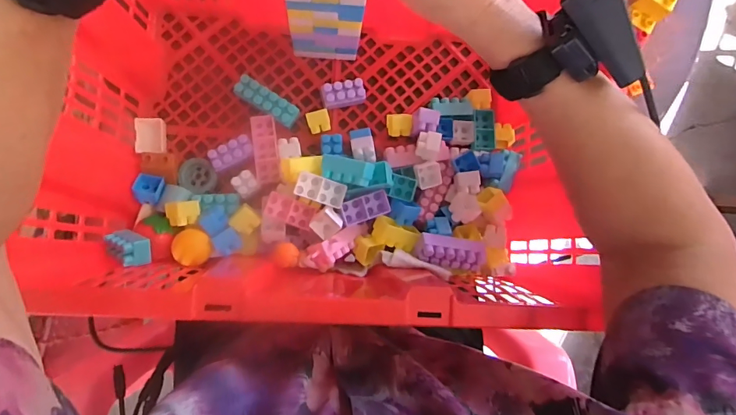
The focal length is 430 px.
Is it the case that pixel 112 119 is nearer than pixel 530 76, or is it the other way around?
pixel 530 76

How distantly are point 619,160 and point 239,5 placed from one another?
410mm

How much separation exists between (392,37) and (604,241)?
32.9 centimetres

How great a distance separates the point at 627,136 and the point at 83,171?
436 millimetres

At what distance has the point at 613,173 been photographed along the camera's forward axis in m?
0.286

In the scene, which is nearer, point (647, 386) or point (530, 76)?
point (647, 386)

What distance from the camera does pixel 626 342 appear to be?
271 millimetres

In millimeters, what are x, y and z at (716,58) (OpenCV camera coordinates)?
(967, -412, 1198)

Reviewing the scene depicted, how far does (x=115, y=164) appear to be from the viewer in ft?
1.365

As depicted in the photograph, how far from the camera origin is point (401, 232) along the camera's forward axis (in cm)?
44.0

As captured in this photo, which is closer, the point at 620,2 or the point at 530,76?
the point at 620,2

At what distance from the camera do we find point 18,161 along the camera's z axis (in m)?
0.188

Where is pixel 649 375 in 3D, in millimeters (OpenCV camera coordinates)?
(163, 98, 251)

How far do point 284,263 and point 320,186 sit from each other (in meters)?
0.081

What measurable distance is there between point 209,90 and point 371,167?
0.690ft

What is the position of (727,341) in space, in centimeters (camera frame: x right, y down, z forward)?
(20.3, 7.6, 24.4)

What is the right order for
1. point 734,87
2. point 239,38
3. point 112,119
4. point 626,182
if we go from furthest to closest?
point 734,87
point 239,38
point 112,119
point 626,182

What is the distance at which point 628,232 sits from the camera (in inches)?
11.75

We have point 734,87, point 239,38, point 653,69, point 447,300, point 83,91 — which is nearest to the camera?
point 447,300

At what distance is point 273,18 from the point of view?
485 millimetres

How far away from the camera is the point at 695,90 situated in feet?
3.955

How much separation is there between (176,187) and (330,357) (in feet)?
0.756

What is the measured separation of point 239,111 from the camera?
476mm
